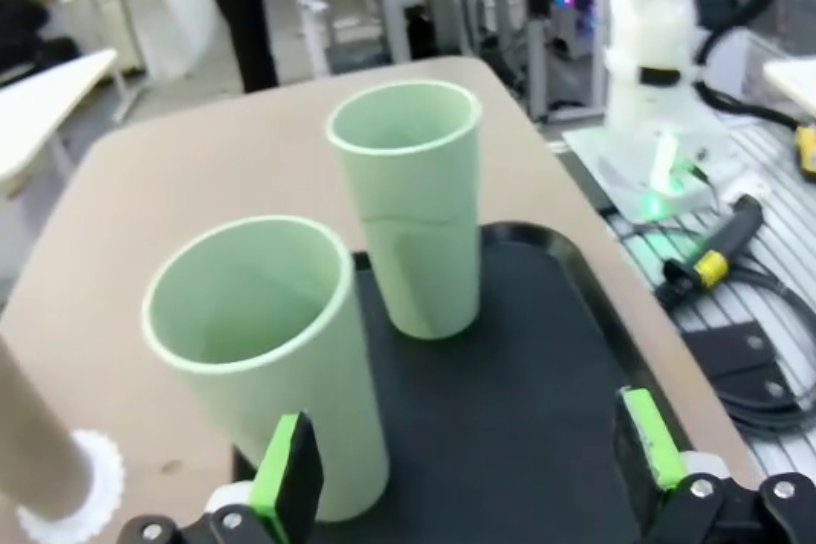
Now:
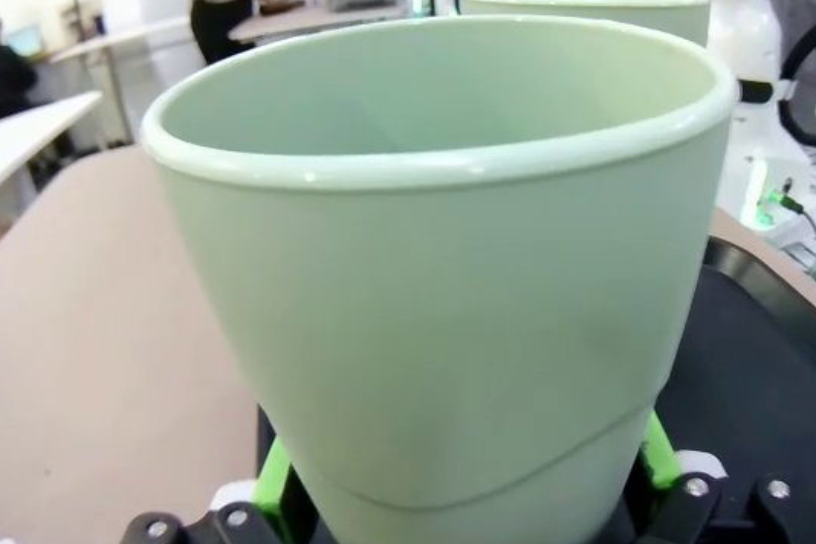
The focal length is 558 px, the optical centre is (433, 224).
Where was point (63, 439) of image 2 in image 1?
[120, 370]
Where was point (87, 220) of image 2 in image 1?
[117, 201]
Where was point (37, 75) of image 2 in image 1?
[48, 13]
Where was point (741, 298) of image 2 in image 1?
[559, 281]
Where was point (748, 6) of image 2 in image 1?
out of view
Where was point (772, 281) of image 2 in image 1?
[583, 272]
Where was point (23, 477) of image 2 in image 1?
[96, 396]
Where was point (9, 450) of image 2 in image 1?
[85, 380]
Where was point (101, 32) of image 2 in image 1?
out of view
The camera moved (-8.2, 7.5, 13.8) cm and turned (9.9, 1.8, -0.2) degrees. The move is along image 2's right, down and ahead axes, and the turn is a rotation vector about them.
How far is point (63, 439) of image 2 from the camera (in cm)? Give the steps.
Match in image 1: (120, 370)
Lens distortion: too large to triangulate
Depth ≈ 21.2 cm
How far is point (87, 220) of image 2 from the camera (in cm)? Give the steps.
Match in image 1: (117, 201)
Lens distortion: too large to triangulate
Depth ≈ 43.1 cm
